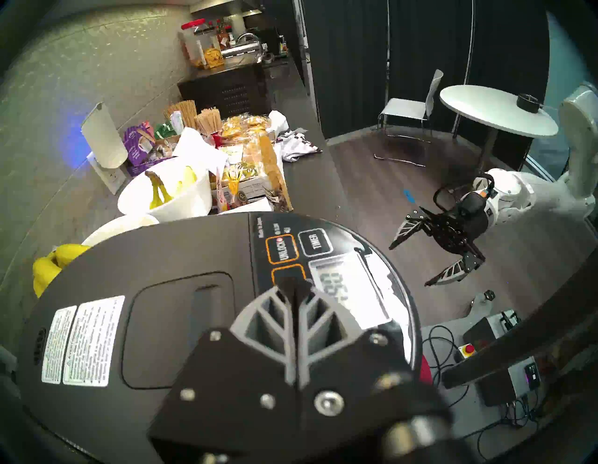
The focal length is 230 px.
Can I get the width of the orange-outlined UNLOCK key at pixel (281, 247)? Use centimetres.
1.9 cm

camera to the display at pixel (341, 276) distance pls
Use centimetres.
The display at pixel (341, 276) sits about 12.3 cm away.

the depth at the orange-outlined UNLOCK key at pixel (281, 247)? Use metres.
Maybe 0.141 m.

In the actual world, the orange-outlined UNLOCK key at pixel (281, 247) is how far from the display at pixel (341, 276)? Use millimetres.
Around 41 mm.

